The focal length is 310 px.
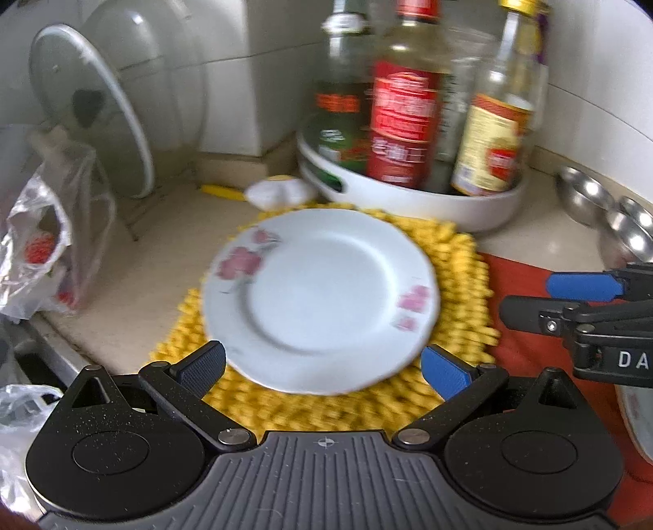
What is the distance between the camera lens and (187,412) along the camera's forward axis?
67 mm

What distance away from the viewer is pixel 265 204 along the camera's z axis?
28.5cm

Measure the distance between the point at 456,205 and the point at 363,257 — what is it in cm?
10.0

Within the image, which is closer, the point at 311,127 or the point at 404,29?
the point at 404,29

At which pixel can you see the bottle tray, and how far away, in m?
(408, 200), 0.261 m

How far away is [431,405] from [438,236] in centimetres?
14.8

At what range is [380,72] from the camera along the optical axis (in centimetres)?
19.6

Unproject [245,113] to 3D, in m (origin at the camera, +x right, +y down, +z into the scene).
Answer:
(-0.092, -0.185, 0.303)

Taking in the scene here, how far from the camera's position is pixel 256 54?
0.26m

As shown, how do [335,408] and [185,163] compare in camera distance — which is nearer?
[335,408]

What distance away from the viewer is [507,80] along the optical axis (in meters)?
0.17

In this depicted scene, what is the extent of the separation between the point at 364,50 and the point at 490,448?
0.928 feet

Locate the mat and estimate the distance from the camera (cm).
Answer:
[456,261], 24.5 cm

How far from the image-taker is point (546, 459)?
0.140ft

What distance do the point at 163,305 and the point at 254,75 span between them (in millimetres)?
253

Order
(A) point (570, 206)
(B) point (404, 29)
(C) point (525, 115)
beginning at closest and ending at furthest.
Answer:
(B) point (404, 29) < (C) point (525, 115) < (A) point (570, 206)

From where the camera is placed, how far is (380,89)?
0.677 ft

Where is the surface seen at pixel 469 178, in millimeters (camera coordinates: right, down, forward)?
(136, -92, 255)

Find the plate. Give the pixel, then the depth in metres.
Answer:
(322, 301), 0.227 metres

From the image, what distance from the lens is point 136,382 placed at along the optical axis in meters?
0.08
